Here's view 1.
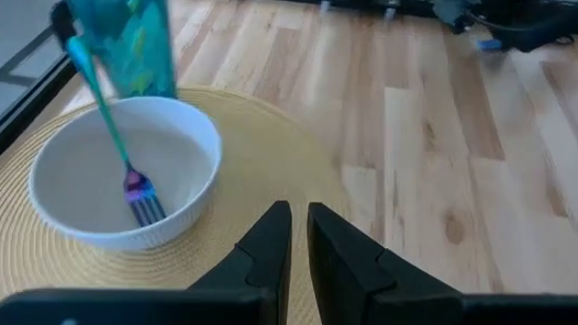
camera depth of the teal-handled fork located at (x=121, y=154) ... 325 millimeters.
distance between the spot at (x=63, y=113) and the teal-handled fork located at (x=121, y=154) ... 153 millimeters.
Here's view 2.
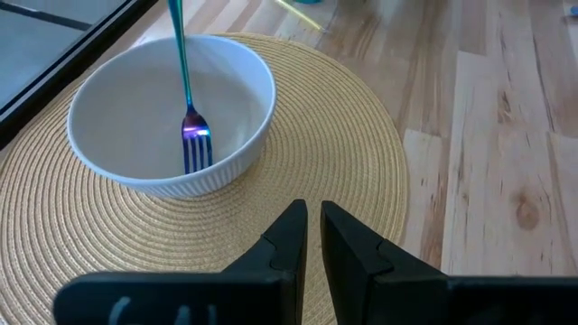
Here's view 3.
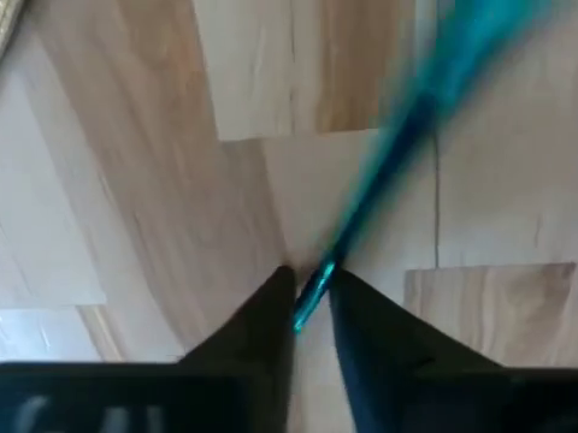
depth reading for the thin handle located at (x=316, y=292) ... 108 millimeters.
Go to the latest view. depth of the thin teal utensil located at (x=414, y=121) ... 88 millimeters.
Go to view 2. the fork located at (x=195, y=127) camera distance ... 252 millimeters.
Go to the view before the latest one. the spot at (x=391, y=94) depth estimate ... 316 millimeters.
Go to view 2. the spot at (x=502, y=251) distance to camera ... 228 millimeters.
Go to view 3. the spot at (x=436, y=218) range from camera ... 97 millimeters.
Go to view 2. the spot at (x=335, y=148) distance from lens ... 278 millimeters.
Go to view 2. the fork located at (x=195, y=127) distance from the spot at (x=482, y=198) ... 256 millimeters.
